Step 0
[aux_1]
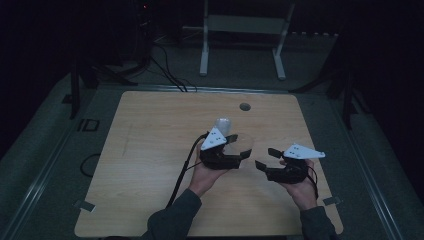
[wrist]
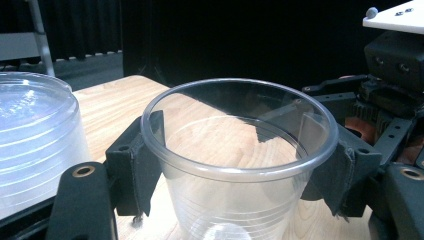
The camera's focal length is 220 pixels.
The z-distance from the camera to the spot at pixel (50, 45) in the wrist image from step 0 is 73.6 inches.
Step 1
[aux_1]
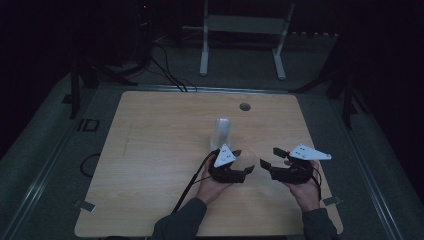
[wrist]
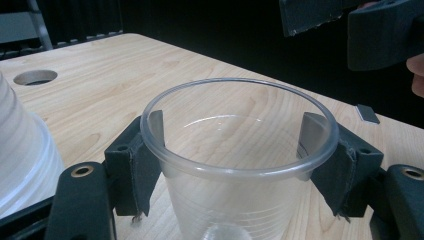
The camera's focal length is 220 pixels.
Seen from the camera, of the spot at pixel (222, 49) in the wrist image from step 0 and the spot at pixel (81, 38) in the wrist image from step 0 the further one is the spot at pixel (81, 38) in the wrist image from step 0.
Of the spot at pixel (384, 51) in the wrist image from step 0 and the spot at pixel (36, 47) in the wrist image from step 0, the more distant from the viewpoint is the spot at pixel (36, 47) in the wrist image from step 0.
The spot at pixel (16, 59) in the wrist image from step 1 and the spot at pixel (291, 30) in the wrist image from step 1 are 16.2 inches apart.
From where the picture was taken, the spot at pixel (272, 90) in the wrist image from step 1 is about 3.7 inches away.
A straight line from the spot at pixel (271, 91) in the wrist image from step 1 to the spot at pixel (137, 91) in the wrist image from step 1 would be 9.6 inches long.
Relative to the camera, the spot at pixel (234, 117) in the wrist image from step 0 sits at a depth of 4.6 inches.
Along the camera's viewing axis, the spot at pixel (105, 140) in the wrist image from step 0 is 13.4 inches out.
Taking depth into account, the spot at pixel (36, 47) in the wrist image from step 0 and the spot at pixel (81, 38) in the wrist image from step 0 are 29.2 inches apart.
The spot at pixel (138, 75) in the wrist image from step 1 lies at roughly 13.3 inches from the camera.
